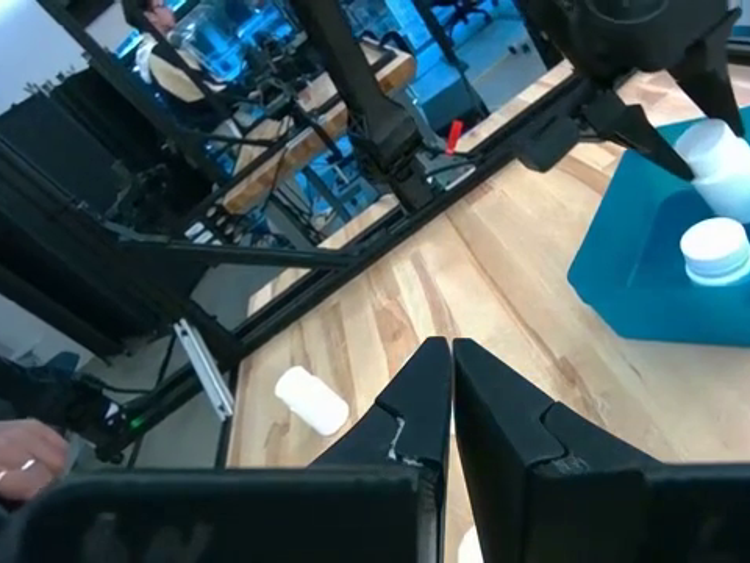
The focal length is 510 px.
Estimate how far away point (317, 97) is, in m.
1.737
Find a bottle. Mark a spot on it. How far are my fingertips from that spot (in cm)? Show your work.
Where the fingertips would meet: pixel (460, 365), depth ~ 10.9 cm
Bottle: pixel (717, 251), depth ~ 30.3 cm
Forward = object depth - fingertip depth = 30.3 - 10.9 = 19.4 cm
Right of the fingertips ~ 17.4 cm
Down from the fingertips ~ -3.5 cm
Total distance = sqrt(forward**2 + right**2 + down**2) = sqrt(19.4**2 + 17.4**2 + (-3.5)**2) = 26.3 cm
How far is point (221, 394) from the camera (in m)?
0.685
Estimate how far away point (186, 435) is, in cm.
70.9
